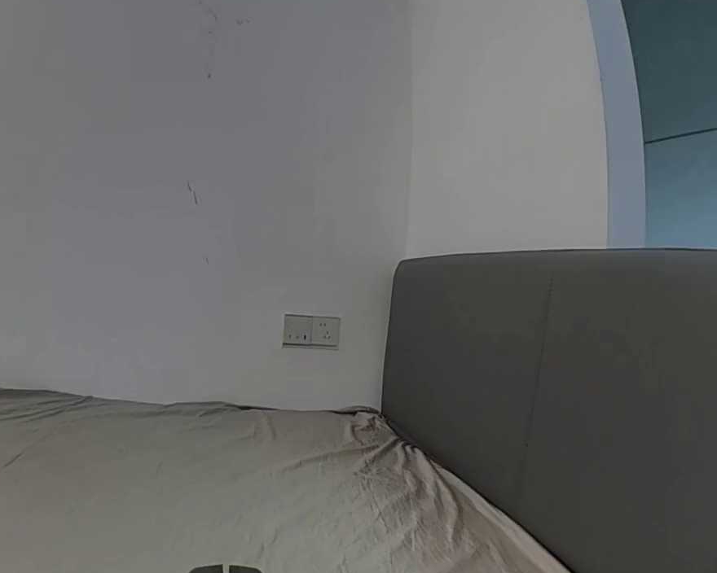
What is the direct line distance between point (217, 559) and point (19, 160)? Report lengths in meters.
Roughly 1.285 meters.
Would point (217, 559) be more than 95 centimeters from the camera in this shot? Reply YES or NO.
NO
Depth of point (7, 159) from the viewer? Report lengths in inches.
43.7 inches or so.
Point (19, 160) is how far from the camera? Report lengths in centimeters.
About 112.3 centimeters from the camera.
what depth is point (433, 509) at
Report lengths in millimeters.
About 812 millimeters.
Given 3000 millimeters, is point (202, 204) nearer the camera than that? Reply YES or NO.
YES
